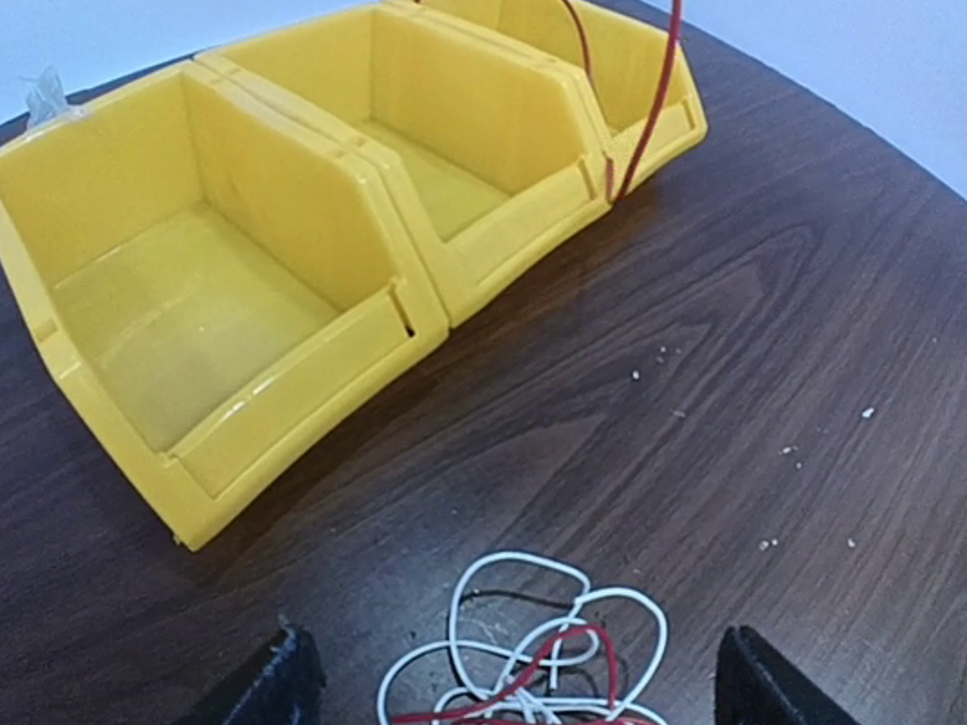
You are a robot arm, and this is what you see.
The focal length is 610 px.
Please say whether the yellow divided tray near (217, 276) lies to the right of the robot's hand. True or false?
Answer: False
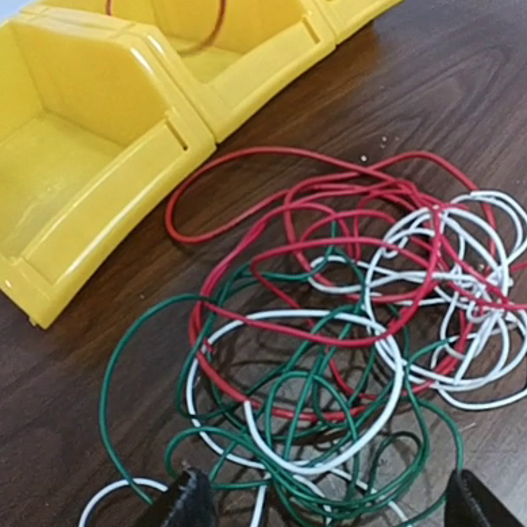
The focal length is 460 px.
Please say whether the yellow divided tray near (52, 133) lies to the right of the robot's hand. True or false?
Answer: False
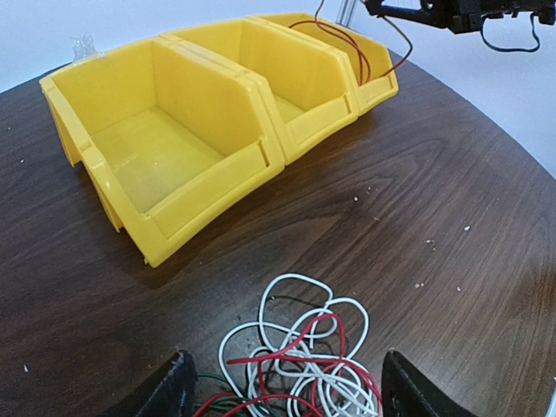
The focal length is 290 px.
Please say whether the yellow divided tray near (168, 129) lies to the right of the robot's hand. True or false?
Answer: False
